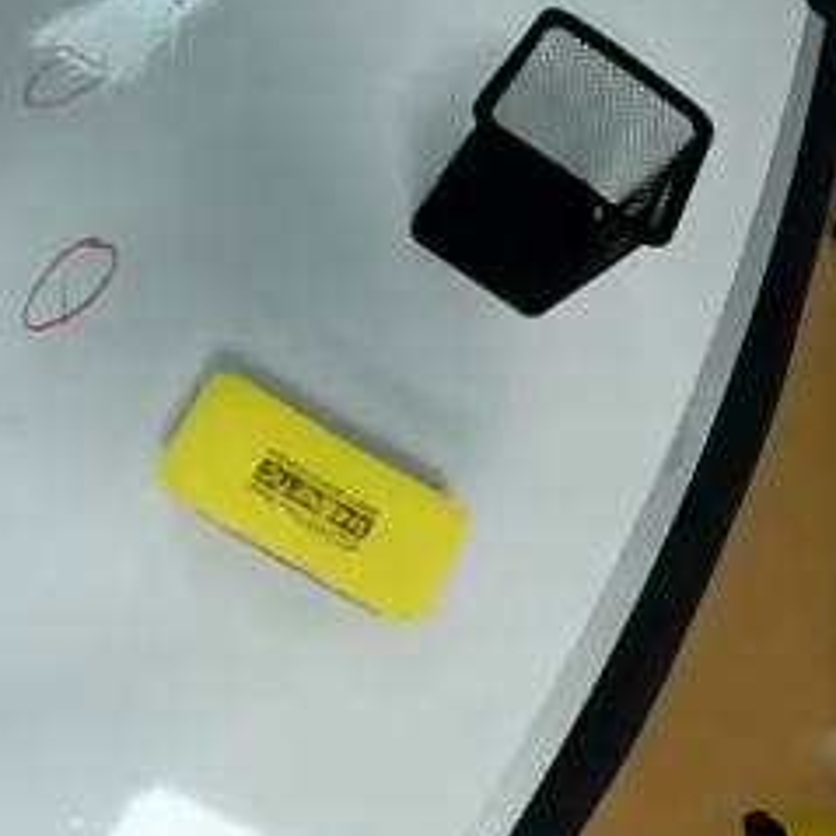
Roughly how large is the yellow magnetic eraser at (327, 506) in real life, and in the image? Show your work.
Actual size ≈ 11.1 cm
Opposite edges: (184, 423), (447, 576)
Size in the image = sqrt((447 - 184)^2 + (576 - 423)^2) = 304 px
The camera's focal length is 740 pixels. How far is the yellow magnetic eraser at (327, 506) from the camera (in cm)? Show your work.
Distance from the camera = focal length * actual size / size in the image = 740 * 11.1 / 304 = 27.0 cm
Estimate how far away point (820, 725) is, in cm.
122.1
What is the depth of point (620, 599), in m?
0.307
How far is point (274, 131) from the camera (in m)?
0.302
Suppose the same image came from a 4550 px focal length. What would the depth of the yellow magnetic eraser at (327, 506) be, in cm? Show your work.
Distance from the camera = focal length * actual size / size in the image = 4550 * 11.1 / 304 = 166.1 cm
